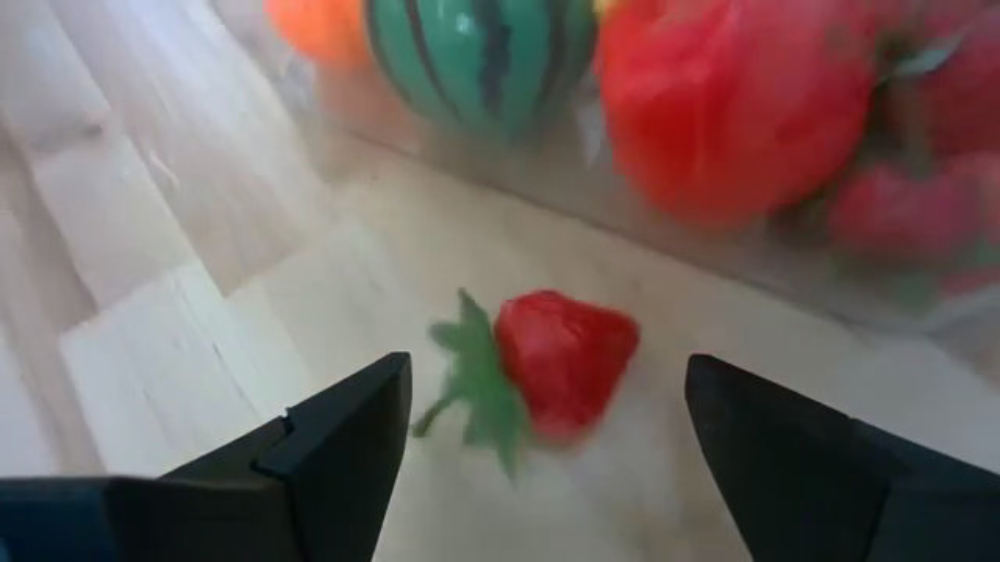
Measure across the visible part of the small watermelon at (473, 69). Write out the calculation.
True span ≈ 5.0 cm
Edge pixels: (383, 69), (585, 69)
Apparent span = 585 - 383 = 202 px
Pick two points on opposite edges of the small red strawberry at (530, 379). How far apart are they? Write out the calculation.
True span ≈ 4.7 cm
Edge pixels: (435, 340), (603, 410)
Apparent span = √((603 - 435)² + (410 - 340)²) = 182 px
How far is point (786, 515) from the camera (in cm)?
7.4
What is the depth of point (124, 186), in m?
0.168
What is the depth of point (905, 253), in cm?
10.8
